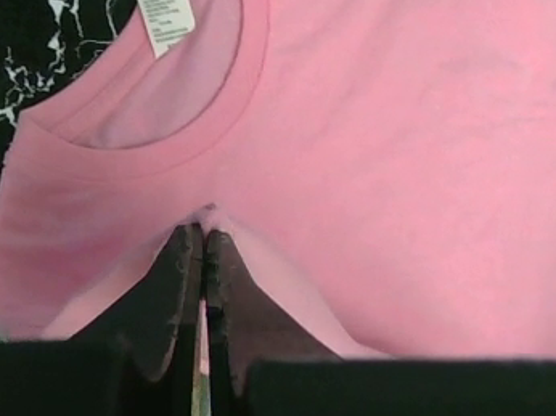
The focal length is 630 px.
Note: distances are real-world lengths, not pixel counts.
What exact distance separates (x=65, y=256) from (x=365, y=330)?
0.207 meters

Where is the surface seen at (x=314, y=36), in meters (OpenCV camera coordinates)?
(0.022, -0.108, 0.390)

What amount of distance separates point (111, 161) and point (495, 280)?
1.009ft

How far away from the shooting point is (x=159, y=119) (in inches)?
13.69

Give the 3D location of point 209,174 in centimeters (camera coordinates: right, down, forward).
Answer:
(-4.0, -2.0, 36.5)

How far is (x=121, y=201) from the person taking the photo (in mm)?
338

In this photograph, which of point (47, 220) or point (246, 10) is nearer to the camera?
point (47, 220)

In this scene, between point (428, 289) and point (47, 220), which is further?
point (428, 289)

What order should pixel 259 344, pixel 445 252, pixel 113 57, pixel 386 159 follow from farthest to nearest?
pixel 445 252
pixel 386 159
pixel 113 57
pixel 259 344

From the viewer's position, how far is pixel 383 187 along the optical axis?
42.7cm

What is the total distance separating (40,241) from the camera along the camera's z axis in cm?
31.5

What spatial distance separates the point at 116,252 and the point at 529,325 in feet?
1.125

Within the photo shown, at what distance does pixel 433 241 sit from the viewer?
452 mm

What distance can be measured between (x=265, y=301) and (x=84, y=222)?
0.817ft

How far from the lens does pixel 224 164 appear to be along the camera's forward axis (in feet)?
1.209

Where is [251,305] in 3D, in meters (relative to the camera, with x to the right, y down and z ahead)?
(-0.004, 0.015, 0.098)

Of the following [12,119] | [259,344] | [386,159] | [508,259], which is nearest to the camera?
[259,344]

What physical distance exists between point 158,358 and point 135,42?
0.293 metres

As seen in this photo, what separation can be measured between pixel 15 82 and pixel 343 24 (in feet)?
0.682

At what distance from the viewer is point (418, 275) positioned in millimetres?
448

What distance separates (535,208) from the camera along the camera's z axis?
1.700ft

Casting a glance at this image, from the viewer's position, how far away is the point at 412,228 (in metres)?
0.442

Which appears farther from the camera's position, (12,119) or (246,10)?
(246,10)
